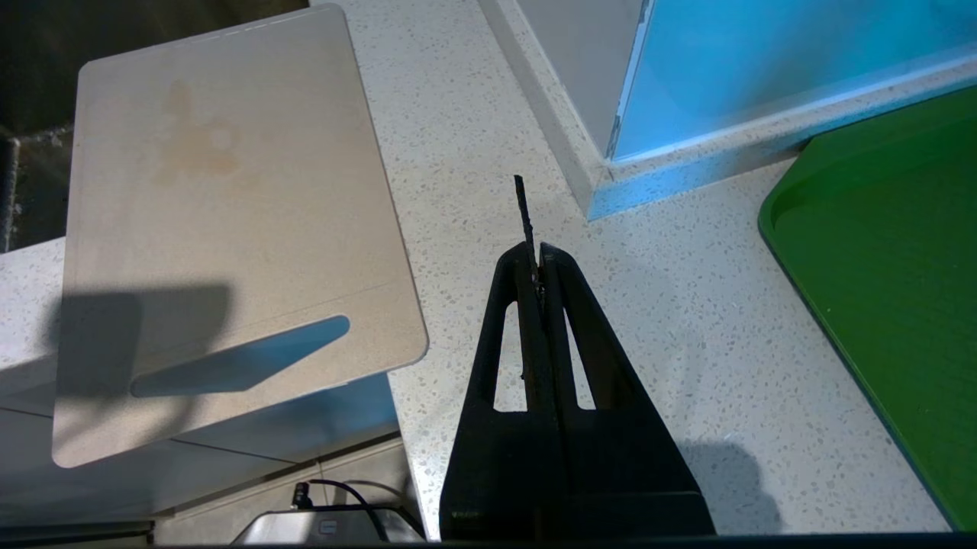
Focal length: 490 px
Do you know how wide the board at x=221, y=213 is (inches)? 9.9in
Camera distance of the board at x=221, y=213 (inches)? 15.1in
